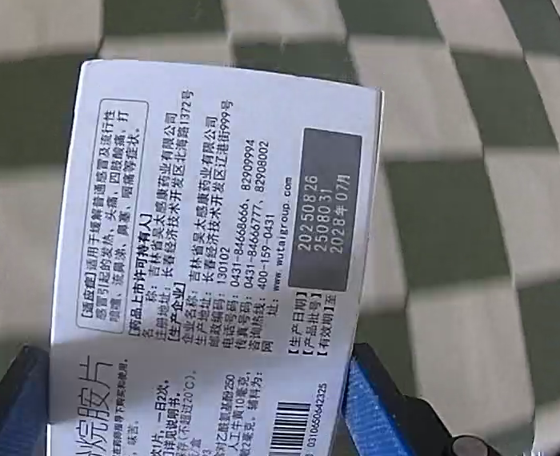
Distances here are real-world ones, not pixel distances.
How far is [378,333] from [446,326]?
0.132 ft

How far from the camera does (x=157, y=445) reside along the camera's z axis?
10.7 cm

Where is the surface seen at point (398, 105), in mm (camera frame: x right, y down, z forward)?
(72, -71, 278)

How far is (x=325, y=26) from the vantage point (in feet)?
0.934

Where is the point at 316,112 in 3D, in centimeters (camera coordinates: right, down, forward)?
(0.9, -2.6, 11.2)

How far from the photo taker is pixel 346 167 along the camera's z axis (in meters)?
0.113

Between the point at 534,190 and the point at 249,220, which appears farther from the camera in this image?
the point at 534,190

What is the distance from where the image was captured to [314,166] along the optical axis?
111 millimetres

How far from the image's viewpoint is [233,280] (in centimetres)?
10.8

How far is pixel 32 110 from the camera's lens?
0.232 metres

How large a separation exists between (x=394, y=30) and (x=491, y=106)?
8.0cm

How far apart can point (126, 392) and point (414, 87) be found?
0.247 metres

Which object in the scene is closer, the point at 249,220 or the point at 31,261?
the point at 249,220

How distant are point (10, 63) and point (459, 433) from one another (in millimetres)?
319

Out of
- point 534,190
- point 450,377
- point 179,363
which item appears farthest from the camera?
point 534,190

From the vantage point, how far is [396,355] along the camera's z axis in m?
0.236

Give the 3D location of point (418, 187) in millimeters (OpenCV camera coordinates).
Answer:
(78, -22, 265)

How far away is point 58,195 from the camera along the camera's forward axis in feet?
0.731

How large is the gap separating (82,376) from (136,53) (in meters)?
0.203

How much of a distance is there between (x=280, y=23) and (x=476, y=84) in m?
0.135

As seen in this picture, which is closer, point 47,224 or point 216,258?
point 216,258

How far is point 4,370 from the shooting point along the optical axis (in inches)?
7.62

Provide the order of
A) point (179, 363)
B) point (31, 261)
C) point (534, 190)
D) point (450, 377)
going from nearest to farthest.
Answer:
point (179, 363)
point (31, 261)
point (450, 377)
point (534, 190)
